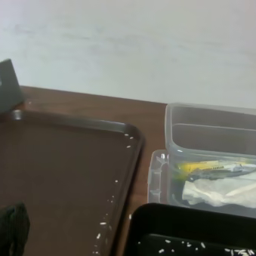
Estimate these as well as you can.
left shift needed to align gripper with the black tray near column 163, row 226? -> Nope
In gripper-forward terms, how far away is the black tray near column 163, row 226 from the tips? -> Approx. 14.0 centimeters
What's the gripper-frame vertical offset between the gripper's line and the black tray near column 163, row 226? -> 14.0 centimeters down
